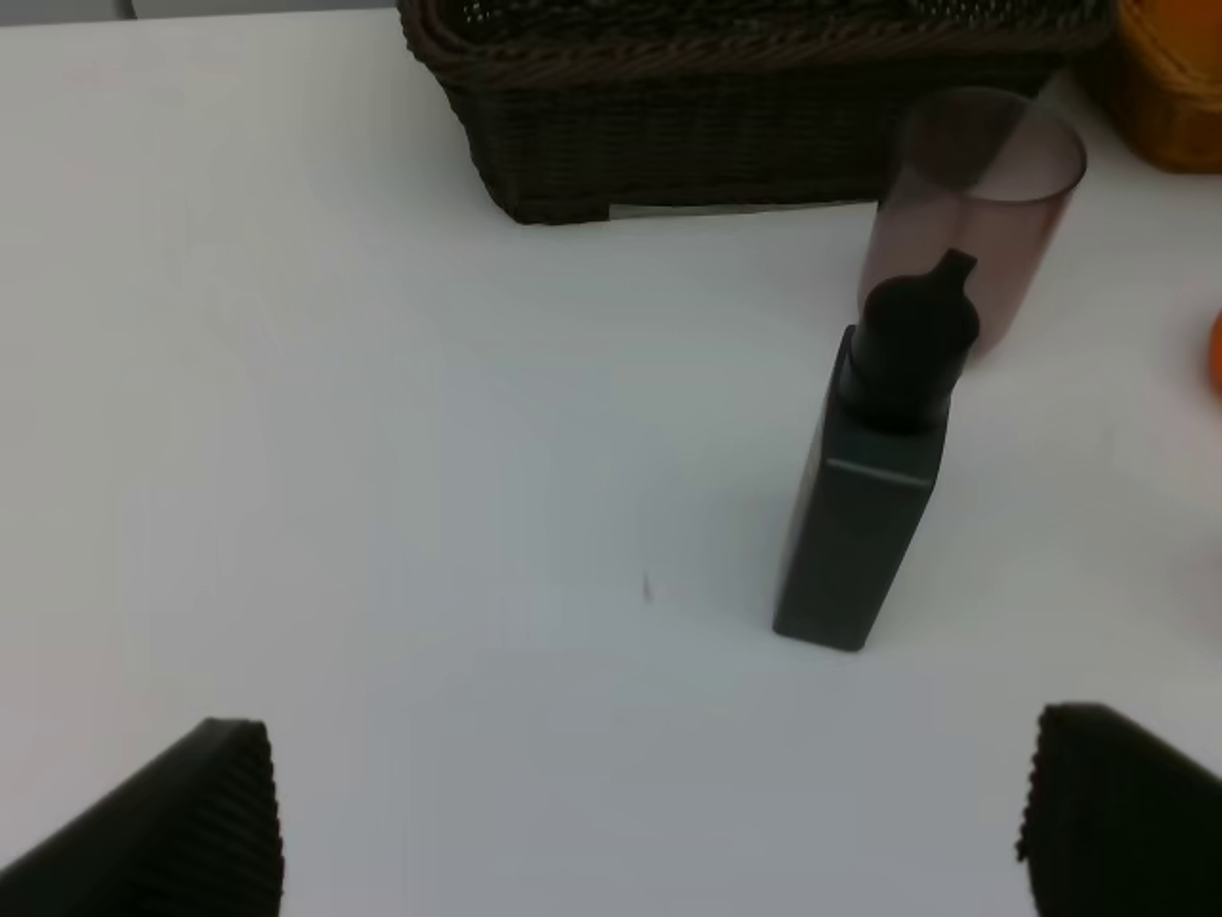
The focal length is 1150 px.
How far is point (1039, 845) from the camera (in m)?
0.12
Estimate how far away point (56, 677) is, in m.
0.39
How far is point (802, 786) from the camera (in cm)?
38.1
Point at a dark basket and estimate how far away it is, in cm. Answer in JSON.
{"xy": [592, 106], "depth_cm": 46.9}
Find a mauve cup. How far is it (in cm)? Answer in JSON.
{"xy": [986, 172], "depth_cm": 46.5}
